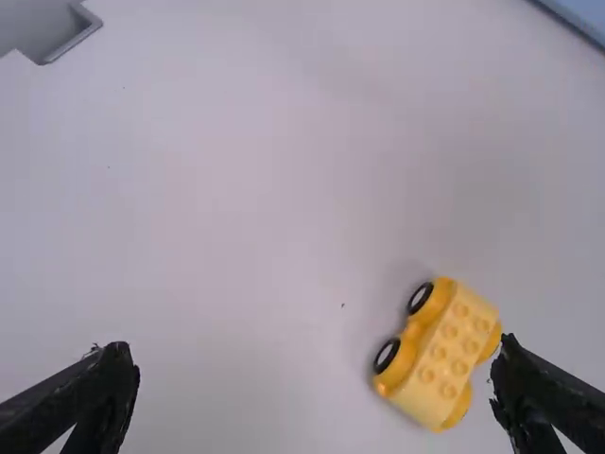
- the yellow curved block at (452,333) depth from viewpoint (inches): 9.3
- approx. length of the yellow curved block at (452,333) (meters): 0.089
